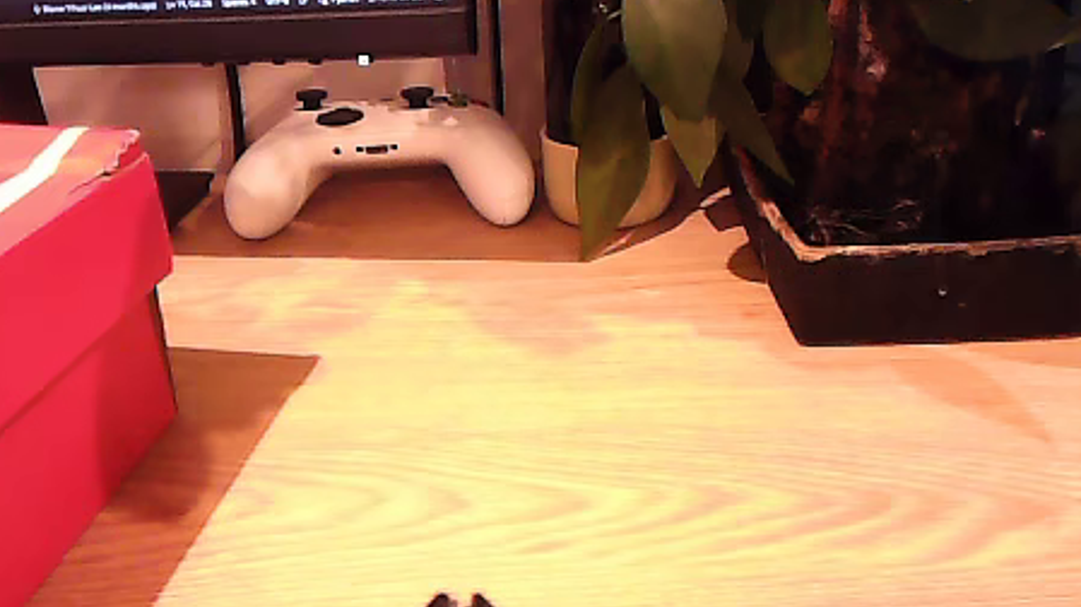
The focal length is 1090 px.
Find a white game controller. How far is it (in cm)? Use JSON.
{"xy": [319, 143], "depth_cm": 55.7}
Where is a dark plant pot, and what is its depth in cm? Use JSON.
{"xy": [1014, 287], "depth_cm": 40.5}
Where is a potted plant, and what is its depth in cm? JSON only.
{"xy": [795, 27], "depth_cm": 40.4}
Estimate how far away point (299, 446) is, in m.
0.398
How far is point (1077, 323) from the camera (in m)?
0.416
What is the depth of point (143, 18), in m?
0.440
